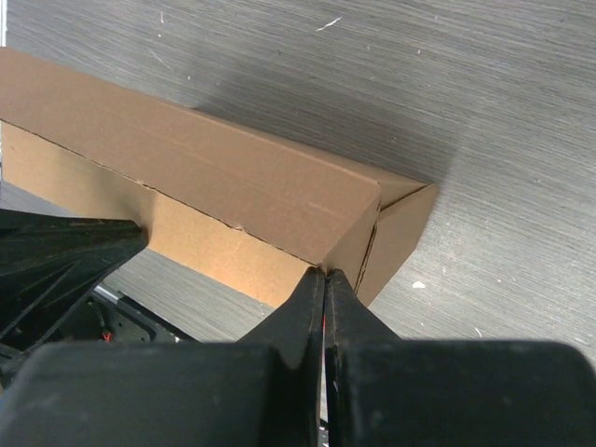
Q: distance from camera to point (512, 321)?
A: 12.7 inches.
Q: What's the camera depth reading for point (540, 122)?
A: 11.3 inches.
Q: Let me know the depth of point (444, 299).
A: 13.7 inches.
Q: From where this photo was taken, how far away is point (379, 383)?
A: 1.2 inches.
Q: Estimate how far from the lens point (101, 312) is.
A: 21.5 inches.
